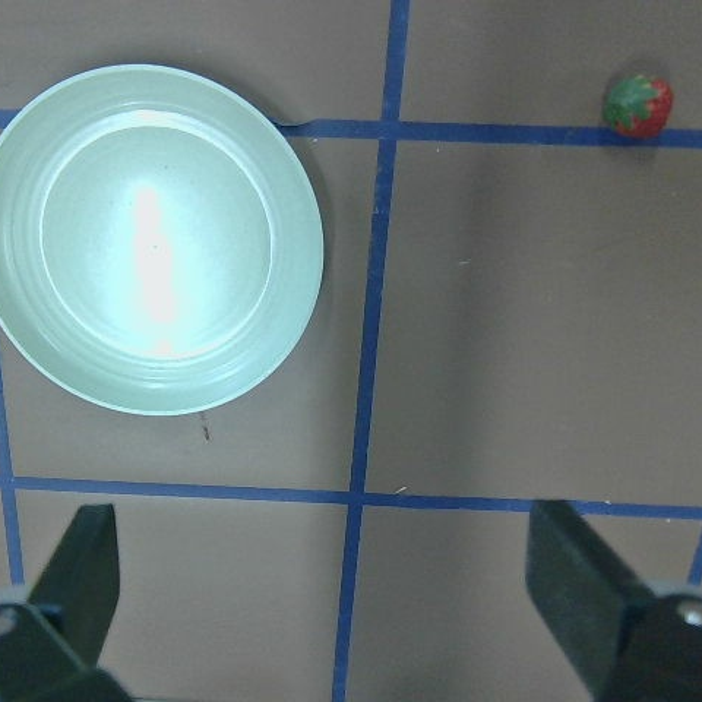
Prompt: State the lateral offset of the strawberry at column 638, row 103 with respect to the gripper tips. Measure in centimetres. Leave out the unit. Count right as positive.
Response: 16.7

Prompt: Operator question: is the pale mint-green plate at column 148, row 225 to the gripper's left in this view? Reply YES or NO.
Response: YES

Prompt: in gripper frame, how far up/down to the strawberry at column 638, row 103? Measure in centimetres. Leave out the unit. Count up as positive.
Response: 12.1

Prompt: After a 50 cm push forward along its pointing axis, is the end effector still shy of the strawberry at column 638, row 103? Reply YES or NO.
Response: NO

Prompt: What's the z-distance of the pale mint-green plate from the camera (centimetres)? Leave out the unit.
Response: 39.6

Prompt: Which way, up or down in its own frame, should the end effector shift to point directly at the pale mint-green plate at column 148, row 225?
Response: up

